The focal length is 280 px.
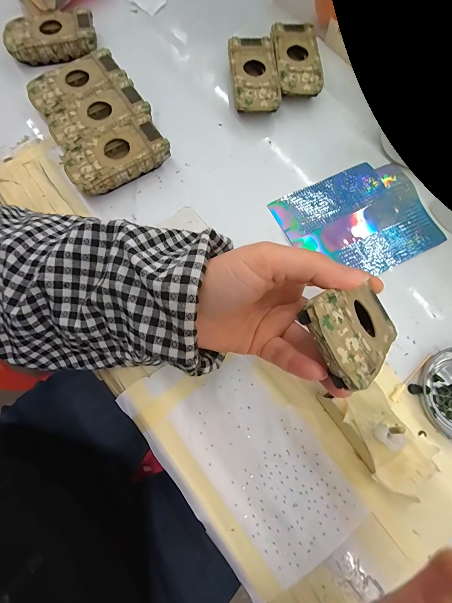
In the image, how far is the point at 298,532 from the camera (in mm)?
214

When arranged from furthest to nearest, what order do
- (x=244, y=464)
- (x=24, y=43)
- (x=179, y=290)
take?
(x=24, y=43), (x=244, y=464), (x=179, y=290)

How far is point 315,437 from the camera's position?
0.232m

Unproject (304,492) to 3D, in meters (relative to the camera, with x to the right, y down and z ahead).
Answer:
(0.062, 0.150, 0.221)

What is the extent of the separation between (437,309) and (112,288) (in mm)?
288

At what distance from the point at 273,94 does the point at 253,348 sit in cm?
27.6

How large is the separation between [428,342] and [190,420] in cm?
22.3

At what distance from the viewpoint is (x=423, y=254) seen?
0.937 ft

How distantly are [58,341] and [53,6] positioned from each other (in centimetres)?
41.9

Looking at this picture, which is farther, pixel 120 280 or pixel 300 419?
pixel 300 419

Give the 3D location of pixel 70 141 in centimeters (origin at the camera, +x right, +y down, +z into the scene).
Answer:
(-15.1, -15.5, 27.5)

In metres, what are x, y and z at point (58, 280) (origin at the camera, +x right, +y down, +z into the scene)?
(-0.107, -0.013, 0.180)

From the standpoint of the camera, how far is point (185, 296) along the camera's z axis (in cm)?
15.0

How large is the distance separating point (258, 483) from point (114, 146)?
13.09 inches

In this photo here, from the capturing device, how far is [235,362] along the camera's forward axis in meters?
0.245

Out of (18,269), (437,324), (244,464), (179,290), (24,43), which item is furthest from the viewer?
(24,43)

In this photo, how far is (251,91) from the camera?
0.299 meters

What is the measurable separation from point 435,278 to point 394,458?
0.588ft

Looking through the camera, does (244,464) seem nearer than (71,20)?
Yes

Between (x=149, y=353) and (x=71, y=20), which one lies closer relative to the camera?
(x=149, y=353)

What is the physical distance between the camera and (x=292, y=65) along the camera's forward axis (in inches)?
12.25

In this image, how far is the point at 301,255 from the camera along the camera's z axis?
15.0 centimetres

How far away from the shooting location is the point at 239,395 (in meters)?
0.239
